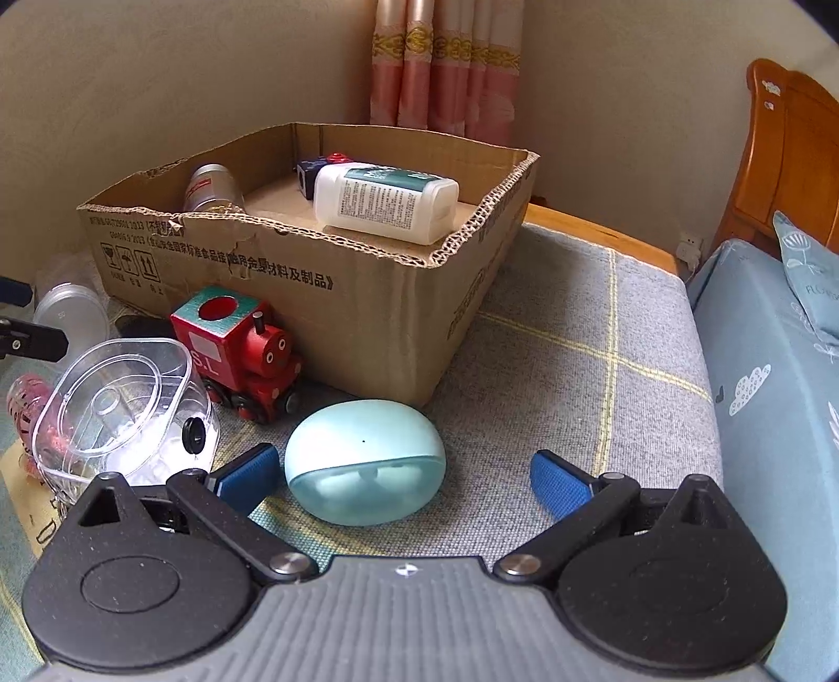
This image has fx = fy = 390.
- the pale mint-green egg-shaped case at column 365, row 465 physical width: 2.1 inches
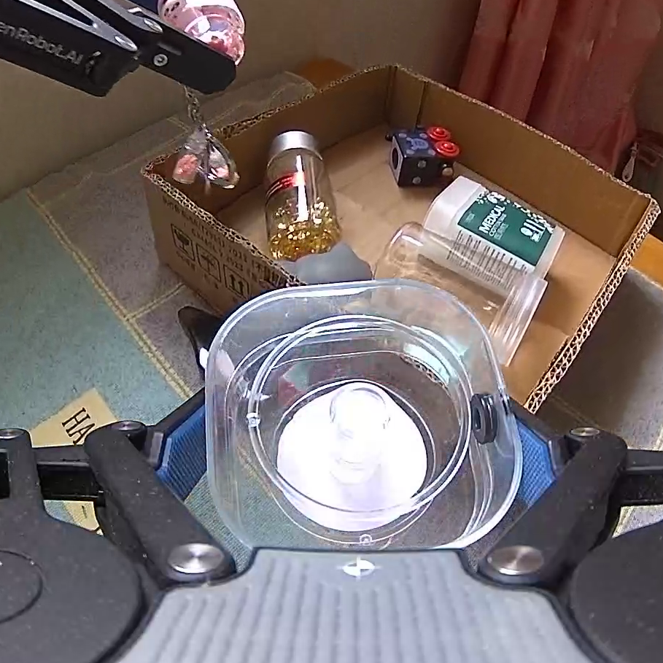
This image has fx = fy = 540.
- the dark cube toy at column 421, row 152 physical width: 2.1 inches
